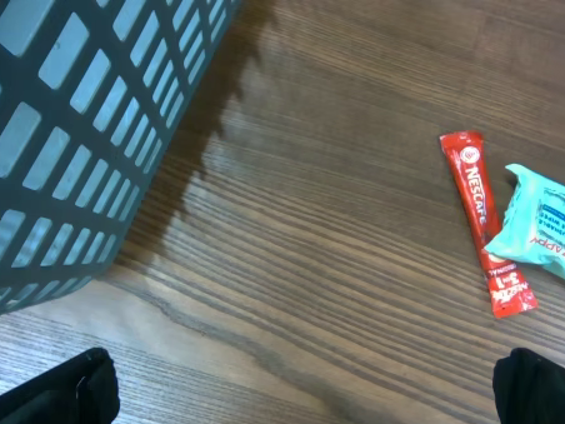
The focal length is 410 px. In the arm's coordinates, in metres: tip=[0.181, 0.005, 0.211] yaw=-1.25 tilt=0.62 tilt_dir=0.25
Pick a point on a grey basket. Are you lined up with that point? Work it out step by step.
Grey basket: pixel (54, 80)
Going straight down, the gripper lands at: (296, 314)
Error right in the picture ≈ -0.093 m
Error up in the picture ≈ 0.094 m
Picture right, in the arm's axes = (cos(yaw), sin(yaw)) = (cos(-1.25), sin(-1.25)) = (0.315, -0.949)
Picture up, in the arm's axes = (-sin(yaw), cos(yaw)) = (0.949, 0.315)
Move = error right · picture right + error up · picture up = -0.093 · (0.315, -0.949) + 0.094 · (0.949, 0.315) = (0.060, 0.118) m
Goal = tip + move = (0.181, 0.005) + (0.060, 0.118) = (0.241, 0.123) m
Distance to move = √(0.060² + 0.118²) = 0.132 m
Lined up (within 0.02 m)? 0.132 ≥ 0.02, so no
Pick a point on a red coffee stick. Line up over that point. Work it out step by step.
Red coffee stick: pixel (463, 144)
Going straight down, the gripper lands at: (296, 314)
Error right in the picture ≈ 0.136 m
Error up in the picture ≈ 0.139 m
Picture right, in the arm's axes = (cos(yaw), sin(yaw)) = (cos(-1.25), sin(-1.25)) = (0.315, -0.949)
Picture up, in the arm's axes = (-sin(yaw), cos(yaw)) = (0.949, 0.315)
Move = error right · picture right + error up · picture up = 0.136 · (0.315, -0.949) + 0.139 · (0.949, 0.315) = (0.175, -0.085) m
Goal = tip + move = (0.181, 0.005) + (0.175, -0.085) = (0.356, -0.080) m
Distance to move = √(0.175² + (-0.085)²) = 0.195 m
Lined up before the move (within 0.02 m)? 0.195 ≥ 0.02, so no
